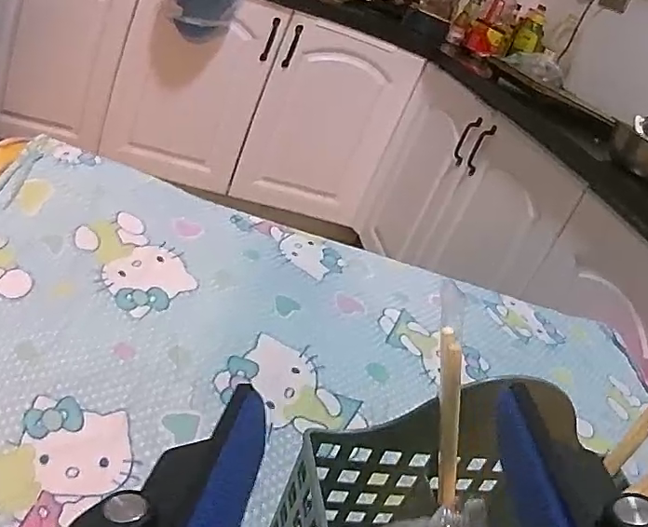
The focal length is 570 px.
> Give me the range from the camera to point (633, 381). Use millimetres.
620 mm
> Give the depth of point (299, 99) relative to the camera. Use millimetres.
1558 mm
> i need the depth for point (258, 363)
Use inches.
16.5 in
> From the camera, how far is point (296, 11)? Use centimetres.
142.3 cm
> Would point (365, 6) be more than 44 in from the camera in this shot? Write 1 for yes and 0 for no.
1
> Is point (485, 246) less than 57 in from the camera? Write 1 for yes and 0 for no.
1
